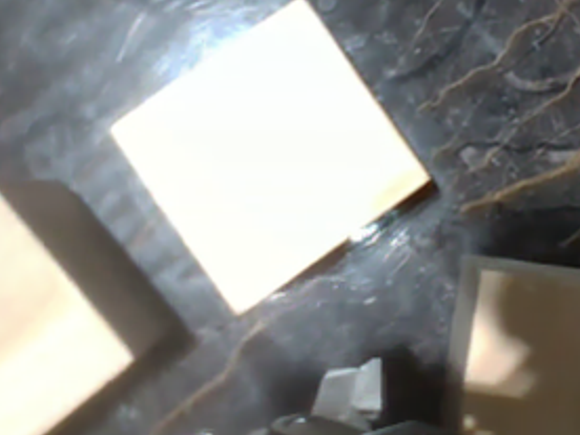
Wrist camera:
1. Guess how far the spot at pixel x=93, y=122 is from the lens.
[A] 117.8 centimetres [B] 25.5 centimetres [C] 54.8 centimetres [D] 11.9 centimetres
B
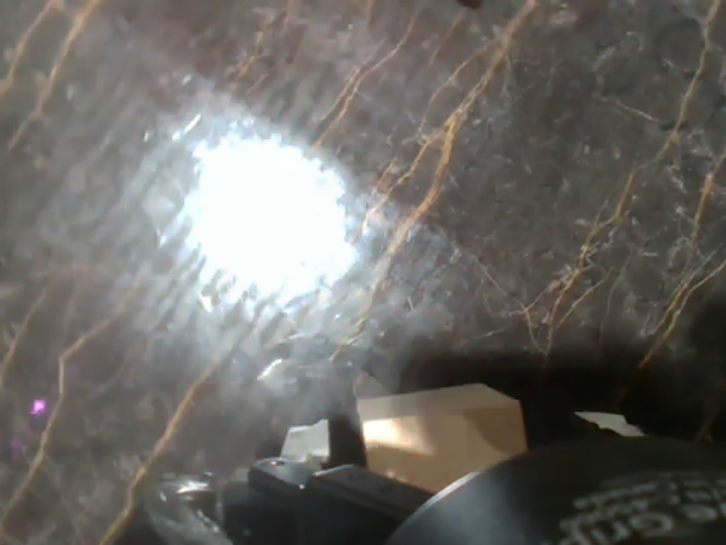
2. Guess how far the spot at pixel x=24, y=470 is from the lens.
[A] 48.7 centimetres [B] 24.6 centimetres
B
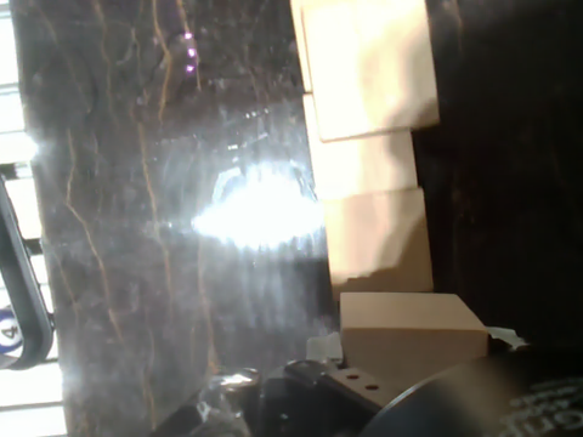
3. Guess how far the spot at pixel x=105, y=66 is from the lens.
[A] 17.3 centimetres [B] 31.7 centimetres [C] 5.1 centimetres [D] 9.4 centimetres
B
